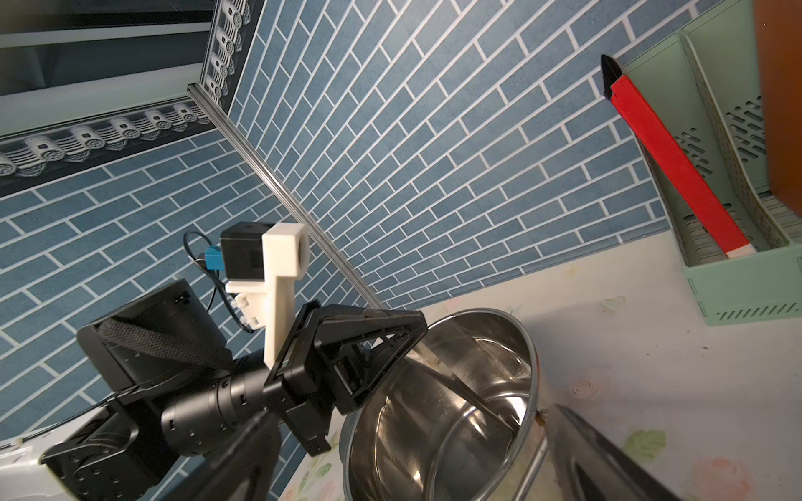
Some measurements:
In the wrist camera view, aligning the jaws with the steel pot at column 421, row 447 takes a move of 2cm to the right and 35cm down.
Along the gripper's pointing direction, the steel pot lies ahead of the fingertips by 21cm.
